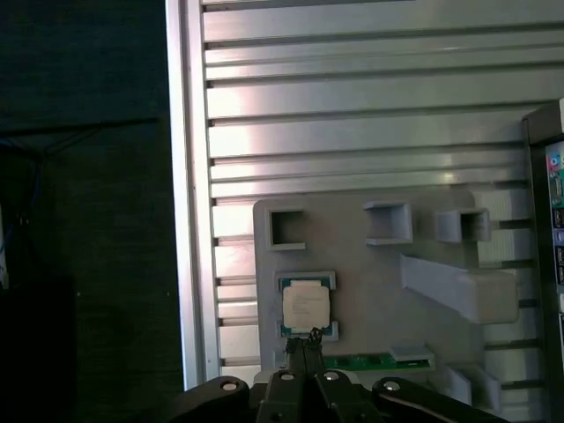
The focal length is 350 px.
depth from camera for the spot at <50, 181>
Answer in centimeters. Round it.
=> About 120 centimeters.
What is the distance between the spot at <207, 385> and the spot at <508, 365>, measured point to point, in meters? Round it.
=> Close to 0.36 meters.
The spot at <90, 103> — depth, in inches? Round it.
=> The depth is 48 inches.
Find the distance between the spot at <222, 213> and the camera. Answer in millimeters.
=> About 349 millimeters from the camera.
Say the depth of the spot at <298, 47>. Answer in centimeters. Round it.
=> Its depth is about 35 centimeters.
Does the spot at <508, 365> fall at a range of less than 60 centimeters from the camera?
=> yep
